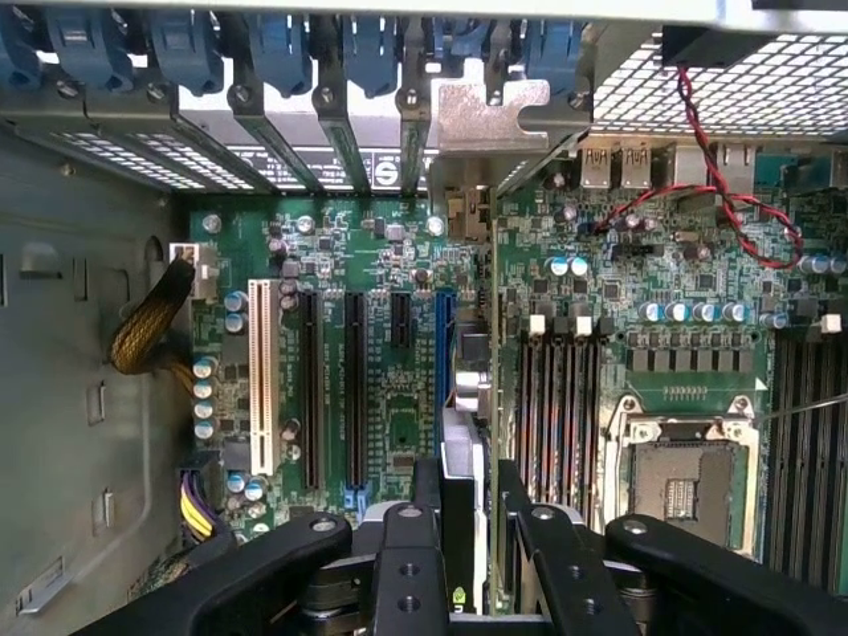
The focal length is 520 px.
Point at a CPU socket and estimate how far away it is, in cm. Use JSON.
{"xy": [684, 482], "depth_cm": 25.0}
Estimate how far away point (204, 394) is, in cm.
22.9
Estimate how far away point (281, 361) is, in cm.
23.7
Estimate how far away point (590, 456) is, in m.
0.244
